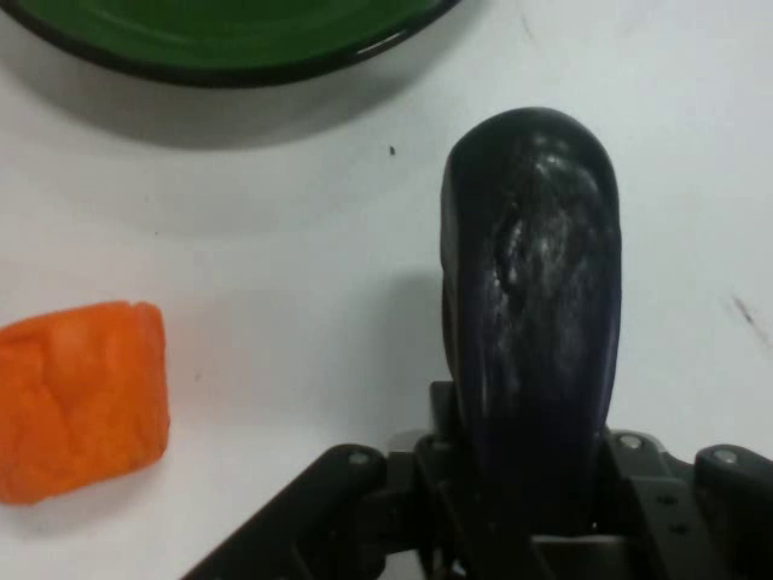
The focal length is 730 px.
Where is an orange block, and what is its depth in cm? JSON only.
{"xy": [79, 400], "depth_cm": 19.7}
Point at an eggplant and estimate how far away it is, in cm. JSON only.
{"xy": [532, 314], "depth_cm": 13.1}
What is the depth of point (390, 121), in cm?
23.8
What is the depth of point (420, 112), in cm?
23.8
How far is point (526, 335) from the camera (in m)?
0.13
